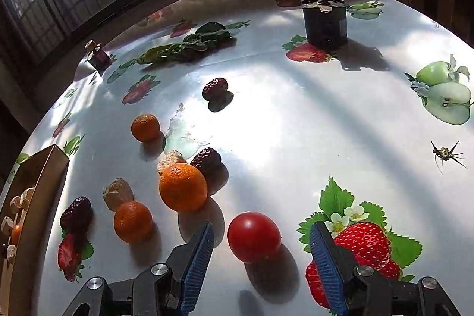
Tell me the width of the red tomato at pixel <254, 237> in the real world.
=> Approximately 2.8 cm.
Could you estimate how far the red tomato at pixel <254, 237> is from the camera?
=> It's about 11.3 cm away.
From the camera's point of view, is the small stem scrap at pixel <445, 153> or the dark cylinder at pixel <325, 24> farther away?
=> The dark cylinder is deeper.
